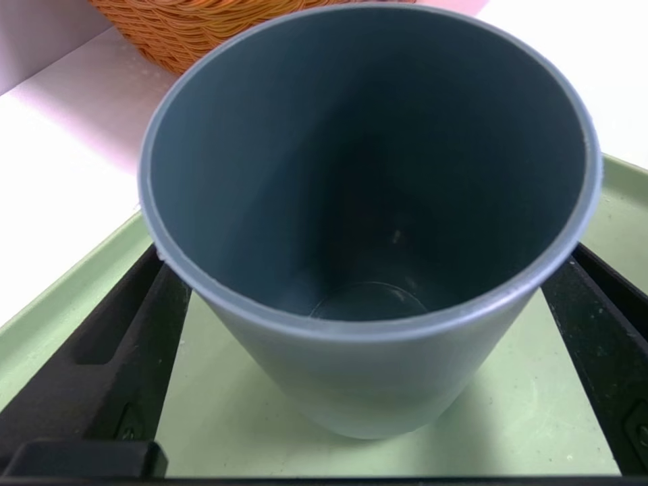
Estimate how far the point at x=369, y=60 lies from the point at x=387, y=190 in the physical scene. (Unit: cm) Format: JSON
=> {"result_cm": 3.9}
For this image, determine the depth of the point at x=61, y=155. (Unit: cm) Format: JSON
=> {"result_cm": 23.8}
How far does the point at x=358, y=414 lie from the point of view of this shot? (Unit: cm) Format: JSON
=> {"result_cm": 8.7}
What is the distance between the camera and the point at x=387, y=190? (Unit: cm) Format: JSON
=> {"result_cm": 12.2}
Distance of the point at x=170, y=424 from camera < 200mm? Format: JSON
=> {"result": true}
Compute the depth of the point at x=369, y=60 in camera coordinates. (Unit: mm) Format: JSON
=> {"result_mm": 93}
